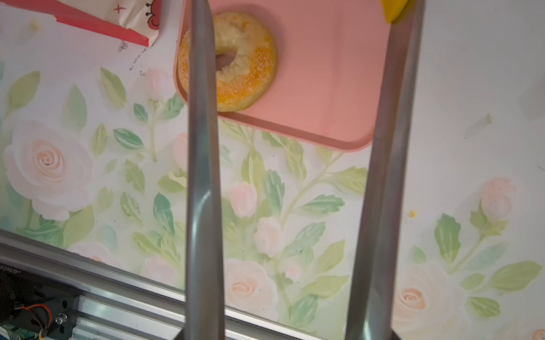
Along the camera's viewing axis, the surface at [469, 34] is 25.3 centimetres out.
The estimated distance from the surface at [264, 327] to the surface at [443, 127] is 29.2 centimetres.
The depth of the surface at [443, 127] is 26.8 centimetres.
Measured from the camera, the surface at [176, 297] sits behind the surface at [302, 161] by 4.3 centimetres.
The range from the camera to the surface at [351, 139] is 27.7 centimetres.
As the crow flies, the surface at [176, 297] to the surface at [351, 139] is 27.1 centimetres.
The straight-line distance between the surface at [85, 263] and the surface at [469, 34] is 48.5 centimetres.
